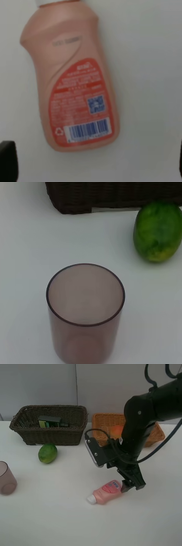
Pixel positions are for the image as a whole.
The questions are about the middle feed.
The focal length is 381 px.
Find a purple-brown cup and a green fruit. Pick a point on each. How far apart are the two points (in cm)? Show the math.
Purple-brown cup: at (86, 315), depth ≈ 38.9 cm
Green fruit: at (159, 231), depth ≈ 44.8 cm
Gap across the image ≈ 12.8 cm
Depth gap = 44.8 - 38.9 = 5.9 cm
Distance = √(gap across the image² + depth gap²) = √(12.8² + 5.9²) = 14.1 cm
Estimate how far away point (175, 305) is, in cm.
45.2
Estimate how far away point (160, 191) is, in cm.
52.7
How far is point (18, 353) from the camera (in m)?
0.42
